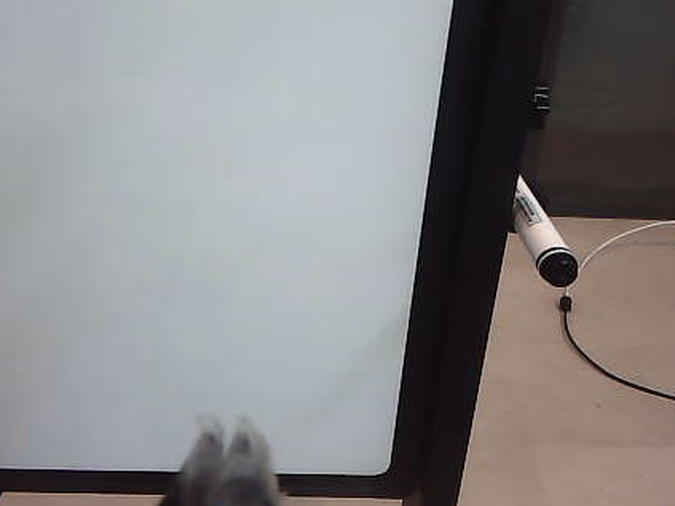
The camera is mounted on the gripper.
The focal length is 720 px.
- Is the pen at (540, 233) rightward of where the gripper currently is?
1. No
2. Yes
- 2
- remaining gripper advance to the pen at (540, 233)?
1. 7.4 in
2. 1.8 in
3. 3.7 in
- 1
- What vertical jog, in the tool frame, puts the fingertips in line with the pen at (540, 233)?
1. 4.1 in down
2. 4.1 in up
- 1
